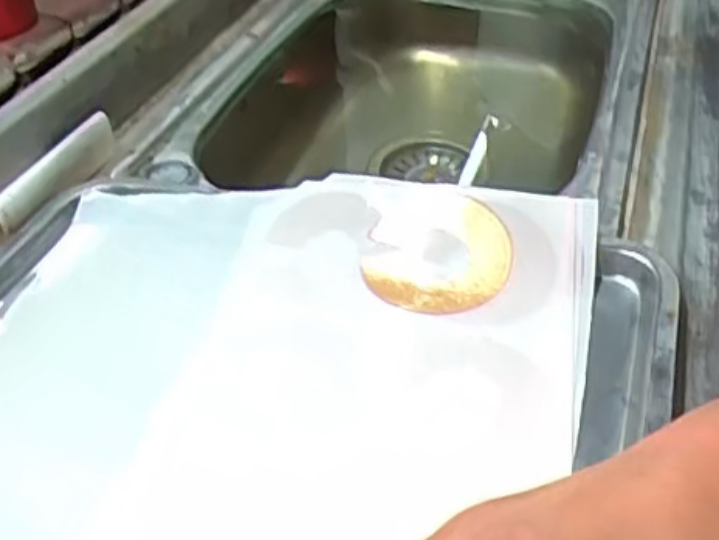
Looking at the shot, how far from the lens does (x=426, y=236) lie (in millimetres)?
502

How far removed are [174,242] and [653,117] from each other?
1.152 ft

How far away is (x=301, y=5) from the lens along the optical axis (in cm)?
92.9

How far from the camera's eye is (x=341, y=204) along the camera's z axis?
535 mm

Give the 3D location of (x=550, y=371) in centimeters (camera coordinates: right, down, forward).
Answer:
(9.7, 5.1, 44.1)

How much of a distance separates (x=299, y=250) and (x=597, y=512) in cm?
32.2

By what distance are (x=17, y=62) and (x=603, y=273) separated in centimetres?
49.5

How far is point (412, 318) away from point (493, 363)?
2.01 inches

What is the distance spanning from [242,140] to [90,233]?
566 mm

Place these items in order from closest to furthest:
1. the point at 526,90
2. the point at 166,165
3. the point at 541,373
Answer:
the point at 541,373 < the point at 166,165 < the point at 526,90

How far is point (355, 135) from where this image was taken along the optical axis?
1.050 m

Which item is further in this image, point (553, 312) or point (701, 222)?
point (701, 222)

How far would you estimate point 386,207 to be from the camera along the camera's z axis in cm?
52.9

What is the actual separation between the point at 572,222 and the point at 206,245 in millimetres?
217

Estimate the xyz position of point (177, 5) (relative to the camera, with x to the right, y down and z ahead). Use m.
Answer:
(-0.170, -0.246, 0.821)

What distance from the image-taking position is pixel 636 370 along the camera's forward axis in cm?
42.1

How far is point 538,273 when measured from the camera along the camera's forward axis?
0.479m

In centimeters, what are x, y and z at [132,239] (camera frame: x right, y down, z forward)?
(-14.1, -1.9, 54.8)

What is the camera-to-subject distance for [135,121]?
0.774m

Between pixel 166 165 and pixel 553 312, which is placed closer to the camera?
pixel 553 312

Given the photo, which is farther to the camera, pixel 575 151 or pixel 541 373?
pixel 575 151

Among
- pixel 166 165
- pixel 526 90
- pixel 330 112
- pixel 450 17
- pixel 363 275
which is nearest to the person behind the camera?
pixel 363 275

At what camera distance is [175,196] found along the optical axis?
1.862 ft
